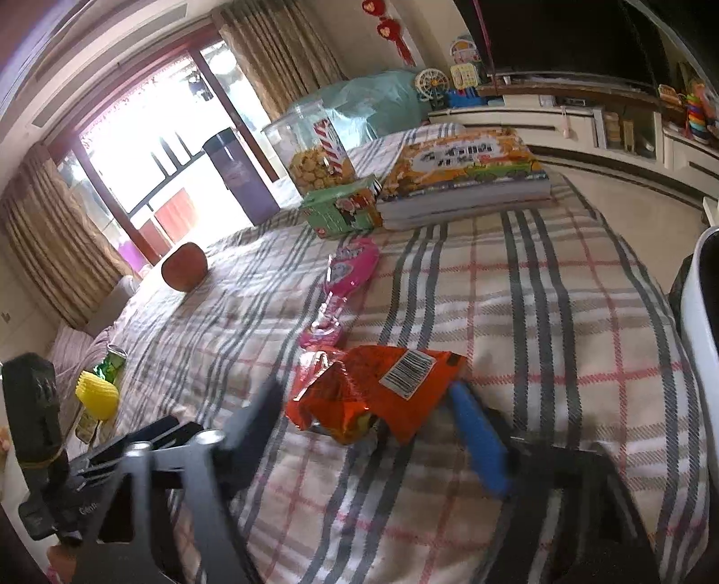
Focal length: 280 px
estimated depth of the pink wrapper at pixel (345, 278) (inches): 8
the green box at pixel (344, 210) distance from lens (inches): 10
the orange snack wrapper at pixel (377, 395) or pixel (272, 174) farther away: pixel (272, 174)
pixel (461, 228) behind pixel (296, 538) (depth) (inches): 4
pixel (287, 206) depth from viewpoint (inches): 18
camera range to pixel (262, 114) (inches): 74
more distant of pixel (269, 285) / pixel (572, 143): pixel (572, 143)
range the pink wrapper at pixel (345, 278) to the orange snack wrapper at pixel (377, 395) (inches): 4
